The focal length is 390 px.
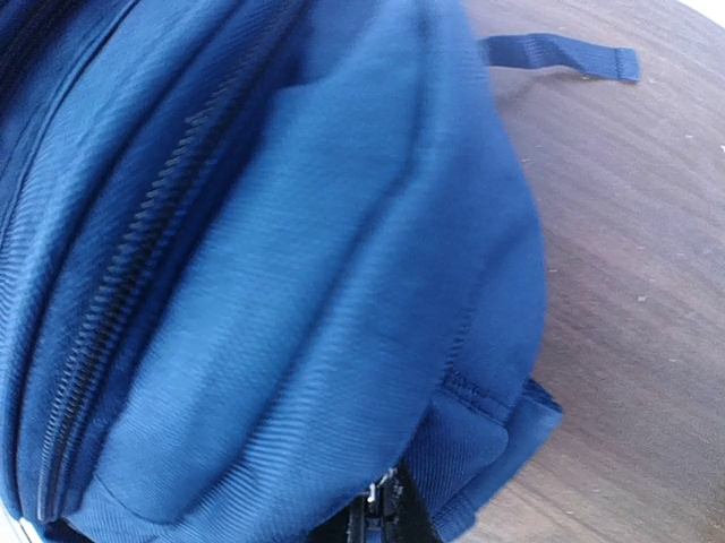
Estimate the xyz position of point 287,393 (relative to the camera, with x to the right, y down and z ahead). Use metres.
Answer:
(-0.015, 0.024, 0.070)

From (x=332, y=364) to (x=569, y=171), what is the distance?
186 mm

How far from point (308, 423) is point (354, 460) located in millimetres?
12

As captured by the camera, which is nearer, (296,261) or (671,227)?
(296,261)

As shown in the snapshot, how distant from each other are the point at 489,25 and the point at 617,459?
0.29 m

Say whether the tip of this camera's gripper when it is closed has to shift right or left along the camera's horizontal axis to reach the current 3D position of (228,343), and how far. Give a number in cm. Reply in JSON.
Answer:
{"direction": "left", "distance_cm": 2.9}

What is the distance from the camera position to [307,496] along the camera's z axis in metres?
0.07

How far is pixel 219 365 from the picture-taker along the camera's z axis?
0.227ft

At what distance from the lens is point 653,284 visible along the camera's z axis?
0.544 ft

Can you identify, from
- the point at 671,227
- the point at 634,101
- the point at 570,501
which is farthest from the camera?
the point at 634,101

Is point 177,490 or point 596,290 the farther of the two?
point 596,290

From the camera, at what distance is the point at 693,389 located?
0.478ft

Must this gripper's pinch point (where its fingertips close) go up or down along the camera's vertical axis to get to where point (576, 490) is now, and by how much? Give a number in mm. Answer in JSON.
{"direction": "down", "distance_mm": 54}

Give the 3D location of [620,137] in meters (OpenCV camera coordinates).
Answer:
(0.154, -0.081, 0.191)

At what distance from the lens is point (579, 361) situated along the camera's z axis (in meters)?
0.17

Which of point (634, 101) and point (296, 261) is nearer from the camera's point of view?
point (296, 261)

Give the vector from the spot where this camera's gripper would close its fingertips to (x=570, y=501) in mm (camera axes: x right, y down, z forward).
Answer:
(98, 60, 55)

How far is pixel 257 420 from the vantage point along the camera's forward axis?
0.229ft

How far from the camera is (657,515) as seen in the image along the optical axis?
0.432 feet

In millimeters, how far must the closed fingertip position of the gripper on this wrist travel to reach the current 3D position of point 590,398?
127

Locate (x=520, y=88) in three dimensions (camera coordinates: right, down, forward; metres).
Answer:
(0.097, -0.115, 0.213)

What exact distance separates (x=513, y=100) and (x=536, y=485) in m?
0.22

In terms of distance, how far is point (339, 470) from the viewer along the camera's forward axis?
6.8 centimetres

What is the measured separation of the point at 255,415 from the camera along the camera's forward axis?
0.07 meters

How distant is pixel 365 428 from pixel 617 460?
0.16 meters

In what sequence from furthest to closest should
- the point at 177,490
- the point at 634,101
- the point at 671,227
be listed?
the point at 634,101, the point at 671,227, the point at 177,490

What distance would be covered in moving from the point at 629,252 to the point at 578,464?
0.370ft
